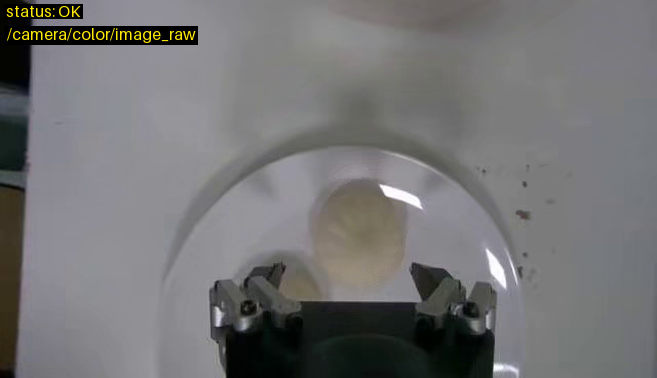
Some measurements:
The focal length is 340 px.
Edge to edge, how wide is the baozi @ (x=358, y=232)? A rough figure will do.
83 millimetres
